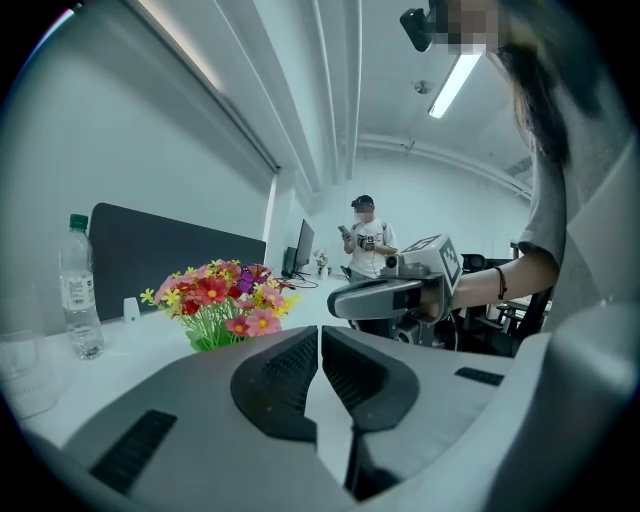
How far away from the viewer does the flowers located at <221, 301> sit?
Depth: 11.9 cm.
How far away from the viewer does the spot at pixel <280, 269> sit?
Depth: 128.3 cm.
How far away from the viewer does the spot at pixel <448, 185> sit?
Depth: 195.2 cm.
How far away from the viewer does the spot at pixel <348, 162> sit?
Depth: 154.7 cm.
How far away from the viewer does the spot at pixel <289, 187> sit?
Depth: 138.2 cm.
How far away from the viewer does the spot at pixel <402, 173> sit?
Depth: 206.2 cm.
